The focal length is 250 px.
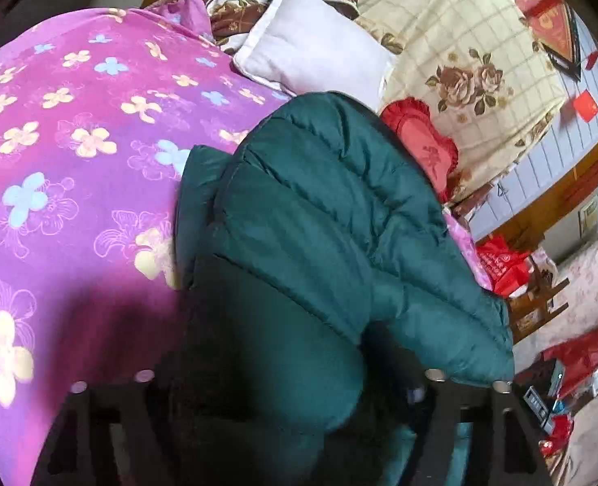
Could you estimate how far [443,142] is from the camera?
823 mm

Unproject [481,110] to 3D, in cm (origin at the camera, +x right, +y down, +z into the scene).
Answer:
(69.9, -52.2, 67.1)

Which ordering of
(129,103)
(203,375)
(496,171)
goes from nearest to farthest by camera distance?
(203,375)
(129,103)
(496,171)

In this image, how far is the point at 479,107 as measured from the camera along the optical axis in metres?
0.66

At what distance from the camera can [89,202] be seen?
0.11 meters

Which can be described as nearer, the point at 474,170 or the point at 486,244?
the point at 474,170

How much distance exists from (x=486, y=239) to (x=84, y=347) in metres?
1.63

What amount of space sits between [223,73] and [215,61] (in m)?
0.06

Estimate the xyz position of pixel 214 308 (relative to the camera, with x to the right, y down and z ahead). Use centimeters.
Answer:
(-2.8, 2.1, 7.6)

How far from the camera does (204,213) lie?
11.2cm

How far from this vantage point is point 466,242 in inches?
35.84

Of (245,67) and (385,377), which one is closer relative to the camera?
(385,377)

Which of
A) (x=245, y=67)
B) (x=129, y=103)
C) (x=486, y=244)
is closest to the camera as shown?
(x=129, y=103)

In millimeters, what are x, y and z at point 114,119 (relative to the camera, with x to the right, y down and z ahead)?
(-153, -108, 148)

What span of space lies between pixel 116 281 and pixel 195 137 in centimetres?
15.2

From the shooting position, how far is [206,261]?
8.8cm

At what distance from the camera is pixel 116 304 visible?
0.311 ft

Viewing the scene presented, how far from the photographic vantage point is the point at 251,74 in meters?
0.38

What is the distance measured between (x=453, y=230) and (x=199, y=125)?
0.92 m

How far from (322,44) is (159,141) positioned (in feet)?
1.55

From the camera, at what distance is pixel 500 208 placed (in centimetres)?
104.0

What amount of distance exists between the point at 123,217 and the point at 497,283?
4.646ft
